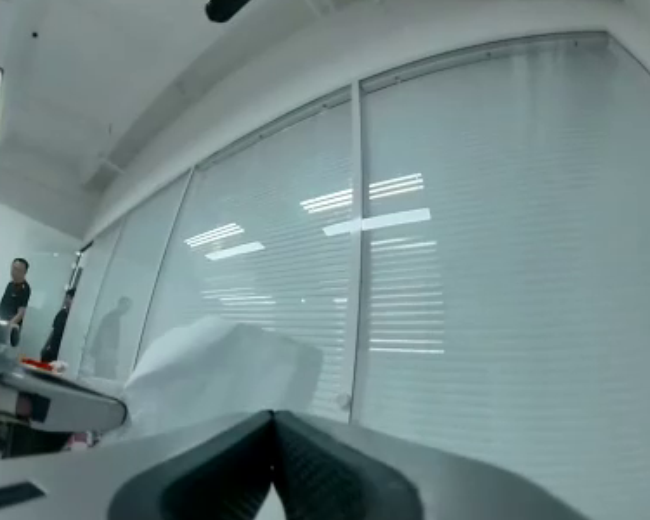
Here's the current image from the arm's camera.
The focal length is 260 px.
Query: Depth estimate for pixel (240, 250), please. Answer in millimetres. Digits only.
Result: 975
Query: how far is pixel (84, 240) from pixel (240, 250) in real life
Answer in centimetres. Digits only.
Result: 341.0
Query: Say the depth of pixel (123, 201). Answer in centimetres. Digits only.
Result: 210.6
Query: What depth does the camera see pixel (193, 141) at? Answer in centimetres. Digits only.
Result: 166.2
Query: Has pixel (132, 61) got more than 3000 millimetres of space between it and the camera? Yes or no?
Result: no
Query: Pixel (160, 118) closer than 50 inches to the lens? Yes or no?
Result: no
